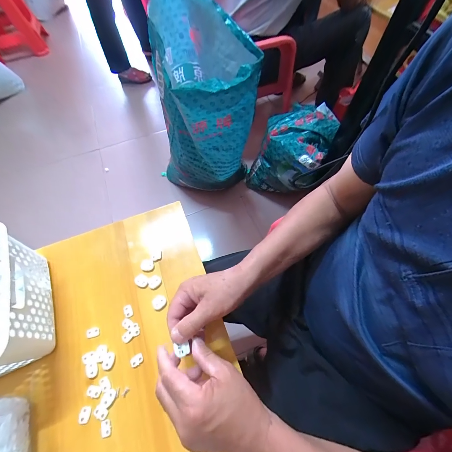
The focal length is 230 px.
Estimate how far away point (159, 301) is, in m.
0.38
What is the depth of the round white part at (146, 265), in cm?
41.4
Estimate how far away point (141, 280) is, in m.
0.40
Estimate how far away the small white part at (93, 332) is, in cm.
36.7
